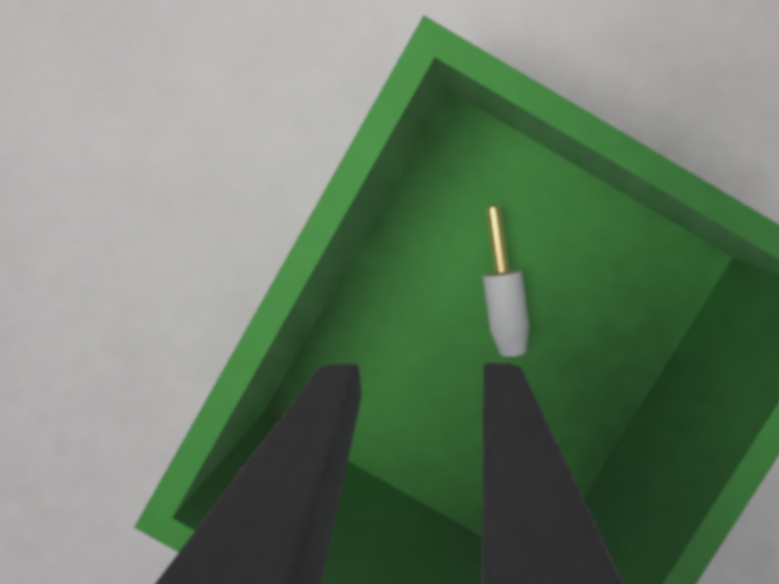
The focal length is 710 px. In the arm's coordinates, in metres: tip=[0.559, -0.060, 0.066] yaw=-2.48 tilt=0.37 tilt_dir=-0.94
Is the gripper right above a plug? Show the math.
Plug: pixel (504, 292)
Going straight down, the gripper lands at: (447, 280)
Error right in the picture ~ 0.014 m
Error up in the picture ~ -0.001 m
Picture right, in the arm's axes = (cos(yaw), sin(yaw)) = (cos(-2.48), sin(-2.48)) = (-0.789, -0.614)
Picture up, in the arm's axes = (-sin(yaw), cos(yaw)) = (0.614, -0.789)
Move = error right * picture right + error up * picture up = 0.014 * (-0.789, -0.614) + (-0.001) * (0.614, -0.789) = (-0.012, -0.008) m
Target = tip + move = (0.559, -0.060) + (-0.012, -0.008) = (0.547, -0.068) m
Distance to move = sqrt((-0.012)**2 + (-0.008)**2) = 0.014 m
Lined up (within 0.02 m)? 0.014 < 0.02, so yes
